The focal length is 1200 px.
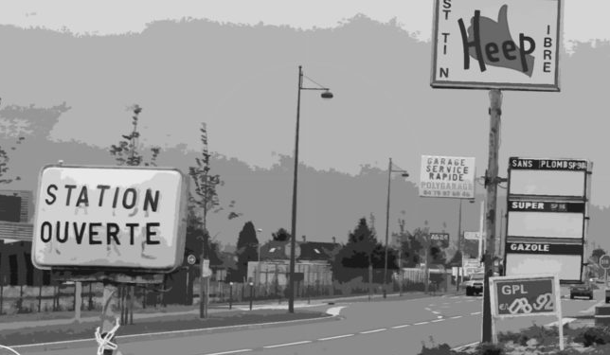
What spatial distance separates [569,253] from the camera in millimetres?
21521

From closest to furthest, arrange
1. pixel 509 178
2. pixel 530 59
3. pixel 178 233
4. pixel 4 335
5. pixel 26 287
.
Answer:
1. pixel 178 233
2. pixel 530 59
3. pixel 509 178
4. pixel 4 335
5. pixel 26 287

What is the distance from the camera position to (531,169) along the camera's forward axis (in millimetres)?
21818

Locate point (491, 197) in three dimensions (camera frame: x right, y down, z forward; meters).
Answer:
(2.81, 0.30, 18.10)

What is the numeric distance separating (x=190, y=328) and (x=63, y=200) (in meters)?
29.1

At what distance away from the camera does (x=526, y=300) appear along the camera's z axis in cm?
1877

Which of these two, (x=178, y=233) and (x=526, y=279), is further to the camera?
(x=526, y=279)

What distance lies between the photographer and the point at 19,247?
48560 millimetres

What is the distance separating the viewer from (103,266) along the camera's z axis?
14.8ft

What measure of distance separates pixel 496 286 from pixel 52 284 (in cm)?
3327

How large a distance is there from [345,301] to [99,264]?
69.5m

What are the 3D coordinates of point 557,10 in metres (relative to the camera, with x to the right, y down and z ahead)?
(3.33, -2.20, 15.83)

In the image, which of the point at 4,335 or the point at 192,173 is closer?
the point at 4,335

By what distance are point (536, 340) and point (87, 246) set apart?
19.0 metres

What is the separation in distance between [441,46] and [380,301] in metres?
58.1

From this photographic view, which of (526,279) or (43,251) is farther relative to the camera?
(526,279)

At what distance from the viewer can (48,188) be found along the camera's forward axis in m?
4.57

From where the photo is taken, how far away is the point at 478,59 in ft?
53.8

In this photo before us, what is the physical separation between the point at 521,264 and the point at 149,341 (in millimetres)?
10887

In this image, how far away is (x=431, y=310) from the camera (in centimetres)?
5643

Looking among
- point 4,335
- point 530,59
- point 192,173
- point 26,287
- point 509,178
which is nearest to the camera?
point 530,59

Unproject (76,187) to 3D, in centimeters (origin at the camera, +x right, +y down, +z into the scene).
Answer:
(-86, 4, 453)

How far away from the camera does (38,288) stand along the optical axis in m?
47.3
